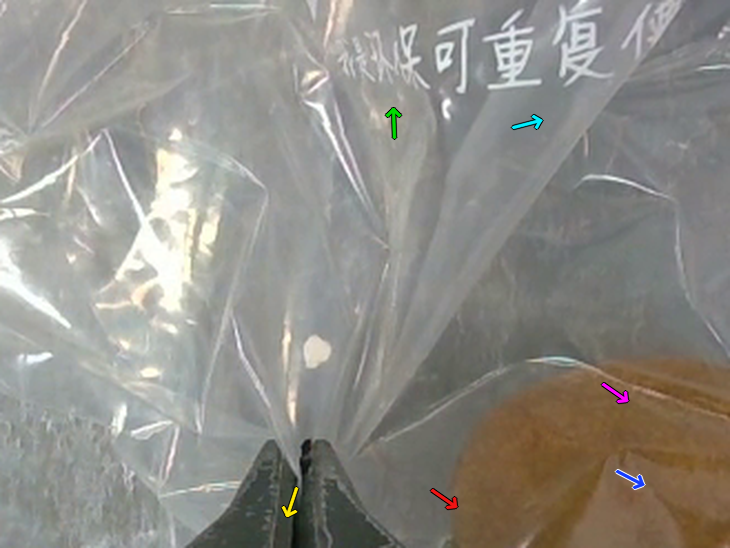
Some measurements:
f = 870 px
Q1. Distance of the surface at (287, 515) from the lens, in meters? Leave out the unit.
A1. 0.105

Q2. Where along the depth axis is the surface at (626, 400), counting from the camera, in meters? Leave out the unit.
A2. 0.181

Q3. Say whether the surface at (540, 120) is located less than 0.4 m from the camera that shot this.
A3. yep

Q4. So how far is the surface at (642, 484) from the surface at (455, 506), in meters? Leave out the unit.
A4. 0.038

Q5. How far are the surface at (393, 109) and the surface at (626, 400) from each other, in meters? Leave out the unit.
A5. 0.077

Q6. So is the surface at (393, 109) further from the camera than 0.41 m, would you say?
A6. nope

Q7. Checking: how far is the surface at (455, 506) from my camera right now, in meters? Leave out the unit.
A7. 0.183

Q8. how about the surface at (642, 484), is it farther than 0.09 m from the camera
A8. yep

